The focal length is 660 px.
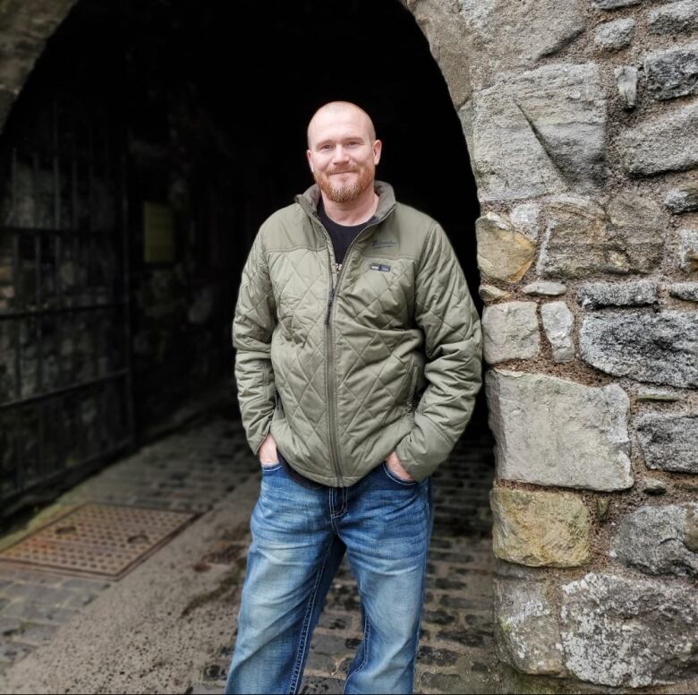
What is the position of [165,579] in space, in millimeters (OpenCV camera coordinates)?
(-872, 1102, 3166)

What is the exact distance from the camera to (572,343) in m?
1.96

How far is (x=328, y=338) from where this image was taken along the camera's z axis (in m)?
1.79

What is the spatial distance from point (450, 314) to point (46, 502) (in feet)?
10.6

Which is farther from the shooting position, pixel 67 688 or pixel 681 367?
pixel 67 688

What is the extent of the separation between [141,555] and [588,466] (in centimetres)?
239

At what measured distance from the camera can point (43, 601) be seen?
3.00 metres

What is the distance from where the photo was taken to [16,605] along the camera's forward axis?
2.96 meters

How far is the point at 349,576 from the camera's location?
3.12 m

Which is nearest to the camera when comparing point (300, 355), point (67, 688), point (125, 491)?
point (300, 355)

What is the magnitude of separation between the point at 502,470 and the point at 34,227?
10.3 ft

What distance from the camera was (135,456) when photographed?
16.2 feet

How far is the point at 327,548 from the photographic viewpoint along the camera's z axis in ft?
6.34

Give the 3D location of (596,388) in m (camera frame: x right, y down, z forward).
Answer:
(0.73, 0.12, 1.95)

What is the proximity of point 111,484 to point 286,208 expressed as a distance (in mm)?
3078

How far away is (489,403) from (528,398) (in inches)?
7.4

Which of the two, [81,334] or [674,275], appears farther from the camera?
[81,334]

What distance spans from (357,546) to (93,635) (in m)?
1.49

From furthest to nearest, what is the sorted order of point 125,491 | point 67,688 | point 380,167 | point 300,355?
point 380,167
point 125,491
point 67,688
point 300,355

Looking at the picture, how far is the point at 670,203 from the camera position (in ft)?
6.19

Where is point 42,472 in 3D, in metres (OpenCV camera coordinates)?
(-1.86, 0.76, 4.04)

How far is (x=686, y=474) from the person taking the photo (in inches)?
75.3

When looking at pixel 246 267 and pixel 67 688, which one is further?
pixel 67 688
